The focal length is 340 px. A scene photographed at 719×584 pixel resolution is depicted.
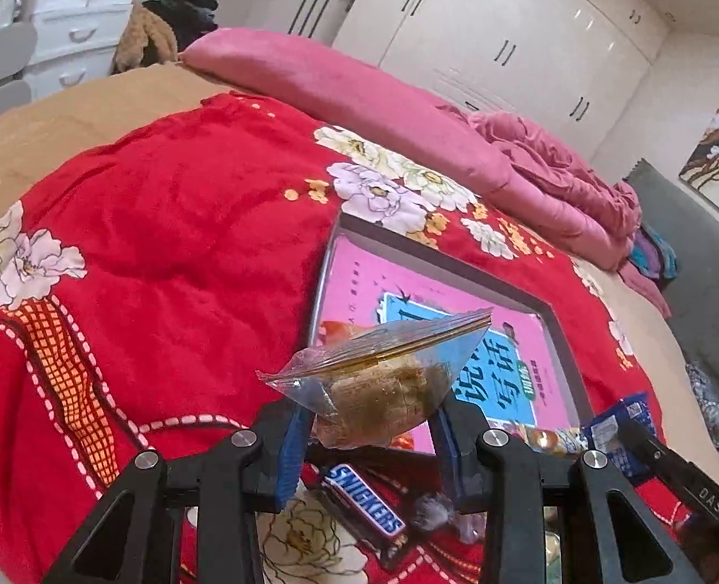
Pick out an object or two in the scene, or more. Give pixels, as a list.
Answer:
- clear snack bag [380,383]

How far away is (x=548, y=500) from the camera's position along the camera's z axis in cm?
6.1

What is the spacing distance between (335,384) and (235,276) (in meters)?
0.19

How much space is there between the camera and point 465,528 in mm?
149

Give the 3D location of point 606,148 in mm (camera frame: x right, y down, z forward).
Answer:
(2120, -1241, 2137)

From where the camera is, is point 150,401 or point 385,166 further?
point 385,166

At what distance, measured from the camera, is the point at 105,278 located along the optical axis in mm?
193

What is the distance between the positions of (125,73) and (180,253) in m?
0.57

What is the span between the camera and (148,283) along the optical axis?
0.703ft

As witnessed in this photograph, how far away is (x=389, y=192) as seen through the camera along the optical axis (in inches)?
17.55

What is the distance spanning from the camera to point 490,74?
206.2 cm

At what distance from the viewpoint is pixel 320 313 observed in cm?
25.8

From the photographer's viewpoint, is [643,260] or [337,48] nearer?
[643,260]

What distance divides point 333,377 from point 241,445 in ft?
0.10

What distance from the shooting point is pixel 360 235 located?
344 millimetres

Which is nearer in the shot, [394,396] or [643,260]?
[394,396]

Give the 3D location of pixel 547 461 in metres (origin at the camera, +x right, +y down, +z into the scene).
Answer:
(0.047, 0.043, 0.068)
